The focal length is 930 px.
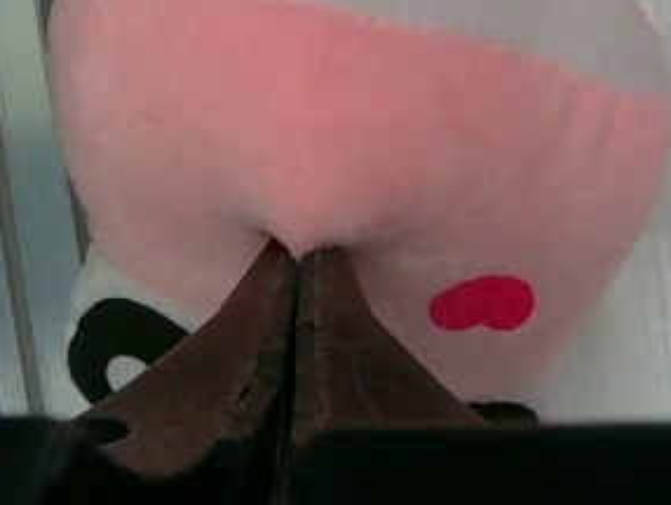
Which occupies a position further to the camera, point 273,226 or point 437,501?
point 273,226

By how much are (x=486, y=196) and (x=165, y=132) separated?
0.164ft

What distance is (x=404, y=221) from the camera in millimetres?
138

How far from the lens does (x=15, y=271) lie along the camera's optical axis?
332 mm

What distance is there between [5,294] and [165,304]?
18.9 cm

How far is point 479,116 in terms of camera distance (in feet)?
0.44

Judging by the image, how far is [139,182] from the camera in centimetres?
15.0

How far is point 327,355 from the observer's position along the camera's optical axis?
95 mm

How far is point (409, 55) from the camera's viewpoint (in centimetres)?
13.1

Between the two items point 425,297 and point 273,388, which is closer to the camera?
point 273,388

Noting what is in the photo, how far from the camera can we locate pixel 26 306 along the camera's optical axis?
0.33 meters

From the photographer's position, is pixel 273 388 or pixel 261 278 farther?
pixel 261 278

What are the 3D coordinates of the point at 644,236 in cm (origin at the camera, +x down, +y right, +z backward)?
(-0.5, 9.3, -28.0)

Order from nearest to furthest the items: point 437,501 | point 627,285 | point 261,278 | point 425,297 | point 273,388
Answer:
point 437,501 → point 273,388 → point 261,278 → point 425,297 → point 627,285

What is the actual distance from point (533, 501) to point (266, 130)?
0.10m

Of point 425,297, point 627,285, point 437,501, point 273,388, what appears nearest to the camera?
point 437,501

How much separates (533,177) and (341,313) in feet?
0.15

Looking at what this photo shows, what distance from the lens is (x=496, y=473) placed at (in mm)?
34

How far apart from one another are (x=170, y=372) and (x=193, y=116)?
5.7cm

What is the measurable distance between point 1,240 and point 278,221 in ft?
0.74

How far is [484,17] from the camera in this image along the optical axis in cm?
13.4

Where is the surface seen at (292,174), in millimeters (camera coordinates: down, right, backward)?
(-11, -6, -133)

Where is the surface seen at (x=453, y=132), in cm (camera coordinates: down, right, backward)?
(-1.7, 1.7, -13.4)
